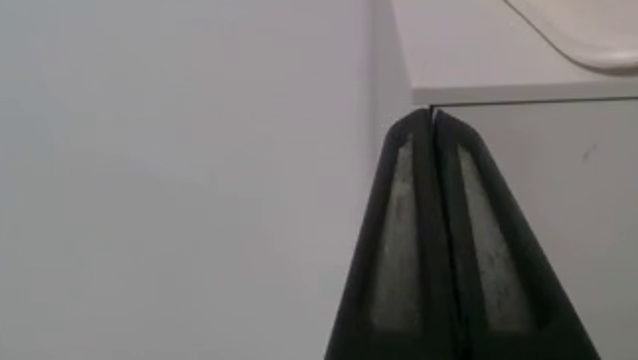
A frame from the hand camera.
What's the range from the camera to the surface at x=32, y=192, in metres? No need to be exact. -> about 0.64 metres
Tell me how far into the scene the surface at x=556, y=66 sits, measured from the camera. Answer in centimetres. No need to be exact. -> about 29 centimetres
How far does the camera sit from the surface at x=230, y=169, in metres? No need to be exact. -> about 0.63 metres
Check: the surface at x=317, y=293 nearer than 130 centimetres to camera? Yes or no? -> yes
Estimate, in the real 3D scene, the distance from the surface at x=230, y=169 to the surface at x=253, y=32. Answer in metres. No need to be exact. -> about 0.14 metres
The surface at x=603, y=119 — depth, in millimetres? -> about 292 millimetres
